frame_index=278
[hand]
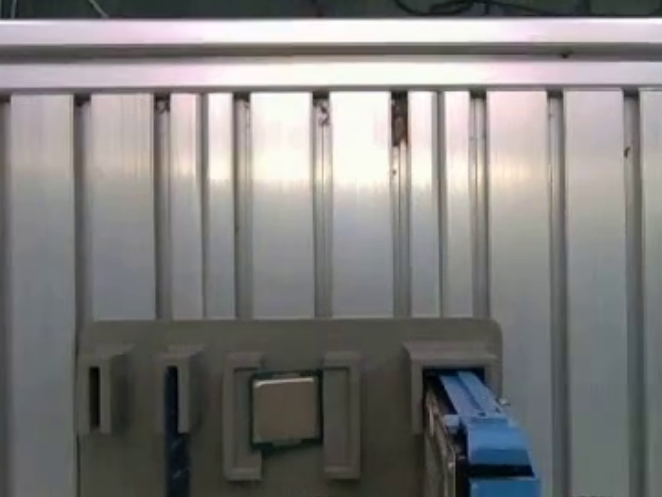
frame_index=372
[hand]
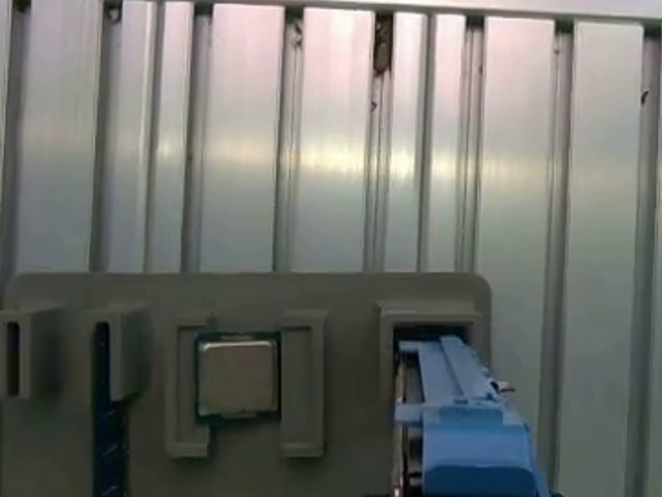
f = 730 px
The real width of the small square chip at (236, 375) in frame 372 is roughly 3.2cm.
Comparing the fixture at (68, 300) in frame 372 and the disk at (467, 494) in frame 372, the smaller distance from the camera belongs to the disk.
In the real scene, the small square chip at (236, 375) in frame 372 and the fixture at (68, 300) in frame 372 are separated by 8.0cm, point to point.
